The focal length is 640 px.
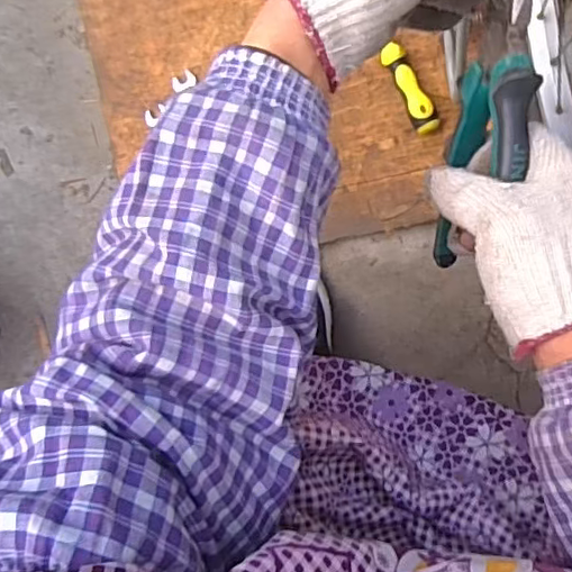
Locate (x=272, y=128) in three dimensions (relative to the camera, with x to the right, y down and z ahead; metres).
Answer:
(-0.007, -0.075, 0.306)

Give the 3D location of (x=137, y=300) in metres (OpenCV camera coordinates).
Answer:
(-0.072, 0.007, 0.302)

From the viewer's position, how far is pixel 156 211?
299 millimetres

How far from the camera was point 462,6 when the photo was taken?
0.41 metres

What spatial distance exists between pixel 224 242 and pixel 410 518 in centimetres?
25.0

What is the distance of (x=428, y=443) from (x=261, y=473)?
0.731 feet

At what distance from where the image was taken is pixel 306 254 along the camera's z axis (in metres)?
0.33

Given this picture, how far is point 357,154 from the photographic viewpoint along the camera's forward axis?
77.0 centimetres

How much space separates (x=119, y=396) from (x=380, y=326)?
0.59 m

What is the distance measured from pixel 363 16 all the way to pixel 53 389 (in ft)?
0.80

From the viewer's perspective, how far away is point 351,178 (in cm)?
77.4

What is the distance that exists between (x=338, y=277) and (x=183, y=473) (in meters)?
0.56

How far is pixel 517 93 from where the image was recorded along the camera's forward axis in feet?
1.18

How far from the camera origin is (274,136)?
1.003 feet

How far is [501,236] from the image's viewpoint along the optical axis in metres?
0.34

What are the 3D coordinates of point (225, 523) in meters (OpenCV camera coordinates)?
(-0.029, 0.109, 0.289)

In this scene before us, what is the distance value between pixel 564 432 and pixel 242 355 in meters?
0.17

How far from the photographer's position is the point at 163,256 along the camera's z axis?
293 mm
